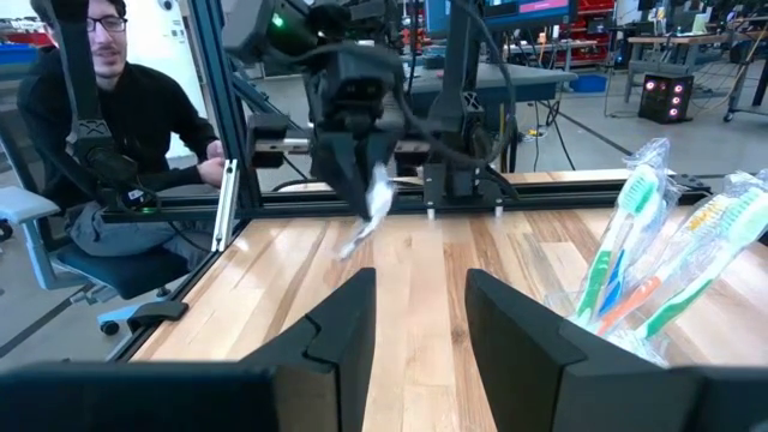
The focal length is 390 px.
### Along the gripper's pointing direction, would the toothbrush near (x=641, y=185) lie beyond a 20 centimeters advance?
No.

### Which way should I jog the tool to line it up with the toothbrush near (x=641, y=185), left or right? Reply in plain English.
Confirmed: right.

